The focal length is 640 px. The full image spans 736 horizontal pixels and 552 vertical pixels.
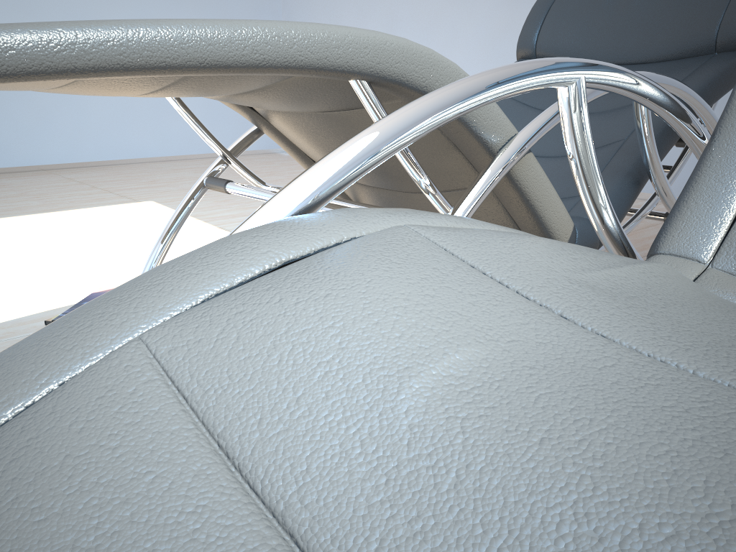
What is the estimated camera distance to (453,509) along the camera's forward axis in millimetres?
217

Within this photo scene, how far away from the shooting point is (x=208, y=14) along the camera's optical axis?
5635 millimetres

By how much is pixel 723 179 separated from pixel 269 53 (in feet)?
2.04

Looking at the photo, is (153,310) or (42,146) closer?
(153,310)

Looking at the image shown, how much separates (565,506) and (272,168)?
16.8 feet

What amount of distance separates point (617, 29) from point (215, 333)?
1948 millimetres

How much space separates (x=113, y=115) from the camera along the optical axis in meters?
5.29

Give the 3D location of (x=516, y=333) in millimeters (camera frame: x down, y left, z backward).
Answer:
(28, -72, -309)

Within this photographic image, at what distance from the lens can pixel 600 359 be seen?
0.29 m

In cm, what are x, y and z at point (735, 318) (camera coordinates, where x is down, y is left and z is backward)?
(3, -22, -38)

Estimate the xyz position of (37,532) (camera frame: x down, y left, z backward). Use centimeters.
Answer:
(9, 12, -23)

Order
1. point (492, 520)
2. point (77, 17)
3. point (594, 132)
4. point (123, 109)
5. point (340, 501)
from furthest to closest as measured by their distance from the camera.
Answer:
1. point (123, 109)
2. point (77, 17)
3. point (594, 132)
4. point (340, 501)
5. point (492, 520)

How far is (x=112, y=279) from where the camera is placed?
219 centimetres

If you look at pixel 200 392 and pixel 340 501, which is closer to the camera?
pixel 340 501

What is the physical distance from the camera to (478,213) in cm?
129

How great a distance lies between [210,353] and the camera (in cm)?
30

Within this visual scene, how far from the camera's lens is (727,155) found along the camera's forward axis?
873mm

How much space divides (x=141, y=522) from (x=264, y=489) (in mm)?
45

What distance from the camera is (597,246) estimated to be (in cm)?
134

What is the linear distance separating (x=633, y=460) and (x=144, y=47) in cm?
63

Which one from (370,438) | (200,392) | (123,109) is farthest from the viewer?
(123,109)

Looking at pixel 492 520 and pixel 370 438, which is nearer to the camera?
pixel 492 520
